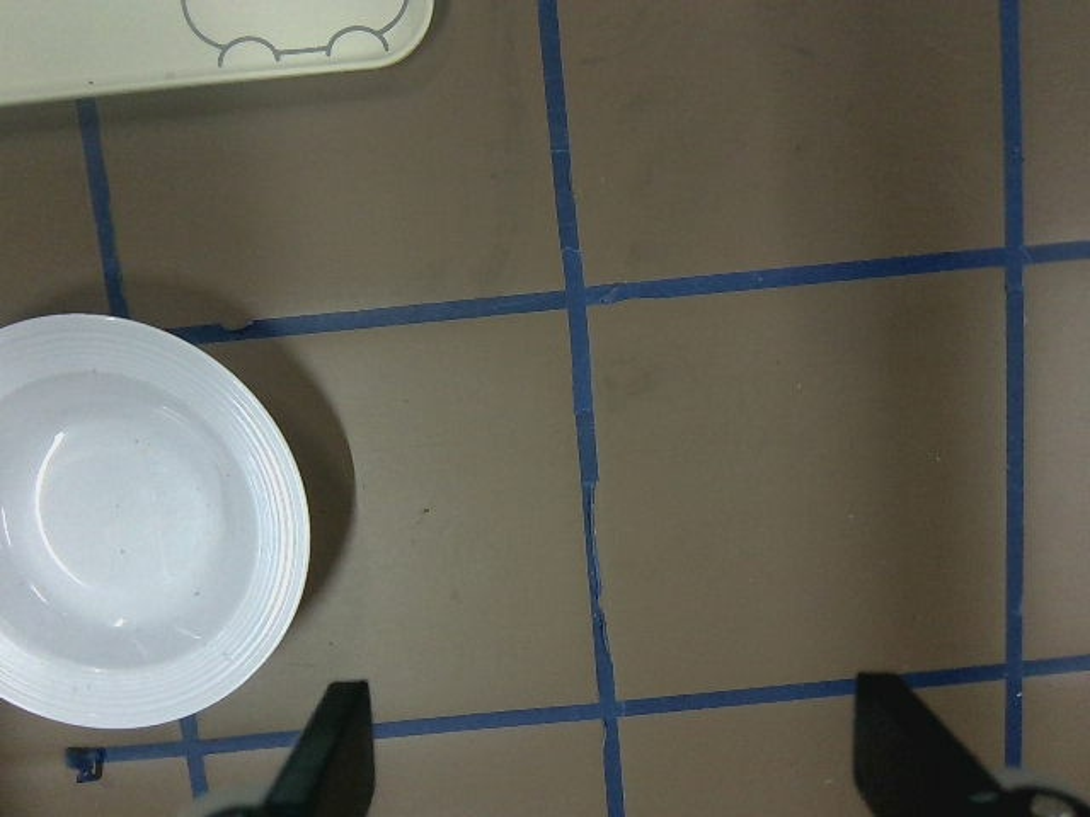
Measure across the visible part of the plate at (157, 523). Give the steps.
Actual size ~ 21.3 cm
Edges: (154, 329), (154, 722)
Apparent size = 722 - 329 = 393 px
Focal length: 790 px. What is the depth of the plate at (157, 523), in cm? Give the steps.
Distance = focal length * actual size / apparent size = 790 * 21.3 / 393 = 42.8 cm
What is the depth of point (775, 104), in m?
0.412
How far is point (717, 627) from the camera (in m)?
0.455
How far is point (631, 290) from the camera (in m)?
0.426
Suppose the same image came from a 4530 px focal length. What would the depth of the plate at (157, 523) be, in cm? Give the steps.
Distance = focal length * actual size / apparent size = 4530 * 21.3 / 393 = 245.5 cm
